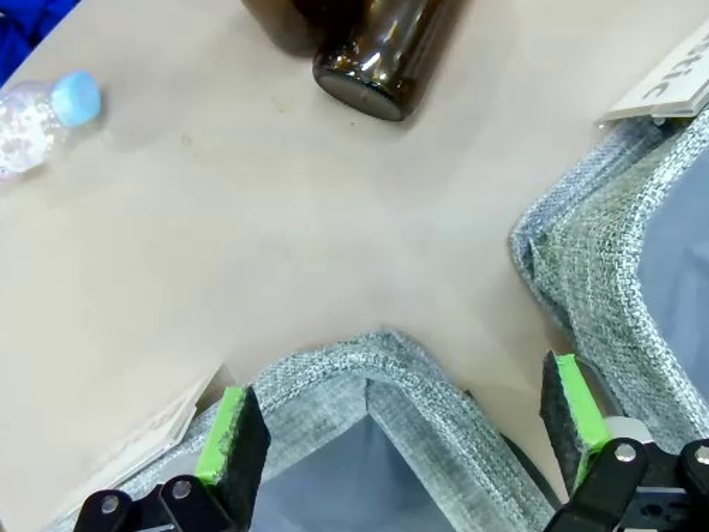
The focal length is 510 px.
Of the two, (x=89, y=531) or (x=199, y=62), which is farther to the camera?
(x=199, y=62)

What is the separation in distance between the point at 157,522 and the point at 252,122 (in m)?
0.23

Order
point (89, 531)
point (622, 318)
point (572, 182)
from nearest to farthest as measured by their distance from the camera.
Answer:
point (89, 531), point (622, 318), point (572, 182)

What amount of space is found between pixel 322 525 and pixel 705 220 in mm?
255

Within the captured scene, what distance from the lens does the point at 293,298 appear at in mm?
262

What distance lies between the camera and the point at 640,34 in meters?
0.23

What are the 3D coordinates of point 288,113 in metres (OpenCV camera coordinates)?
(-0.036, -0.082, 0.268)

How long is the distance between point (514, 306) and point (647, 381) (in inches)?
4.26

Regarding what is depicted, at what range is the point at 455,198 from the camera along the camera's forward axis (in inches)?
9.78

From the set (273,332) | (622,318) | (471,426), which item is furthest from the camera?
(273,332)

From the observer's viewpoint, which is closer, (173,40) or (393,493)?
(393,493)

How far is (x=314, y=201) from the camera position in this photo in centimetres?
26.3

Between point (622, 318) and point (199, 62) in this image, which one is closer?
point (622, 318)

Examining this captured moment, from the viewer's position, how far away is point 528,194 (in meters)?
0.24

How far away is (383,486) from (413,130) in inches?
7.18

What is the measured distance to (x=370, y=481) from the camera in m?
0.24

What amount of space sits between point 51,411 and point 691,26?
1.527 feet

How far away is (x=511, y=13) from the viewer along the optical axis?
247 mm

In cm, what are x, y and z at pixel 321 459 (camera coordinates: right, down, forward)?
(-1.7, 9.9, 25.0)

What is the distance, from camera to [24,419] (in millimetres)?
298

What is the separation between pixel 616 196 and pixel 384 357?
0.10 m

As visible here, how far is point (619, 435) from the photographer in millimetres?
98

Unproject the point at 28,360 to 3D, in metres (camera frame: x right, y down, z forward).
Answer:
(-0.223, 0.066, 0.298)
